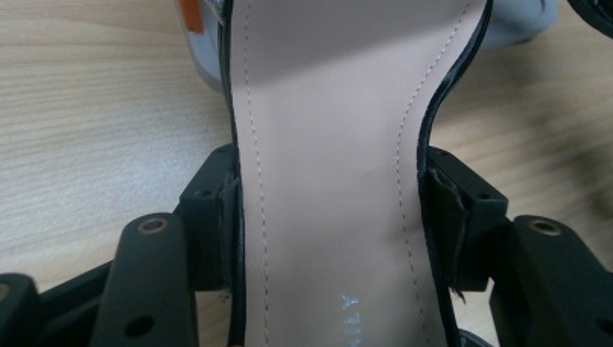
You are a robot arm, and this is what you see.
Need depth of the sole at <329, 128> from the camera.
Approx. 3.5 in.

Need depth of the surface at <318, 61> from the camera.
Approx. 3.5 in.

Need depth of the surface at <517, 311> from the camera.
Approx. 2.6 in.

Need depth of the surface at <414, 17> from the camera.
Approx. 3.3 in.

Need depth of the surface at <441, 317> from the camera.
Approx. 3.1 in.

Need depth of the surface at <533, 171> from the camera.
Approx. 8.0 in.

